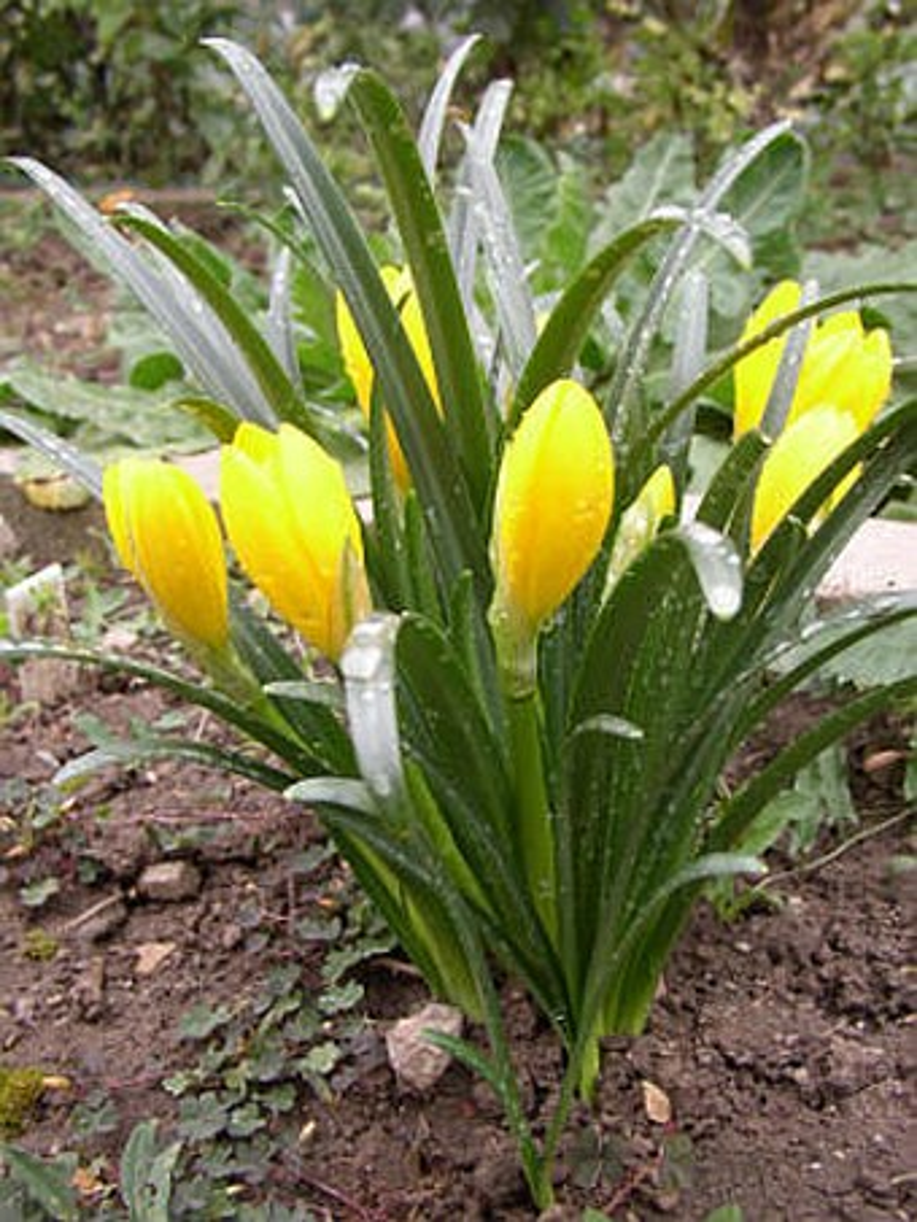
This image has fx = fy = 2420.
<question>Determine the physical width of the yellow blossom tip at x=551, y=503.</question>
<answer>The yellow blossom tip at x=551, y=503: about 1.9 centimetres.</answer>
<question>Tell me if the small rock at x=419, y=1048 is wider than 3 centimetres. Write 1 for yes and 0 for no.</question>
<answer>0</answer>
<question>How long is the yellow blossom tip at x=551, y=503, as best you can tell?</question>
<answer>Probably 4.2 centimetres.</answer>
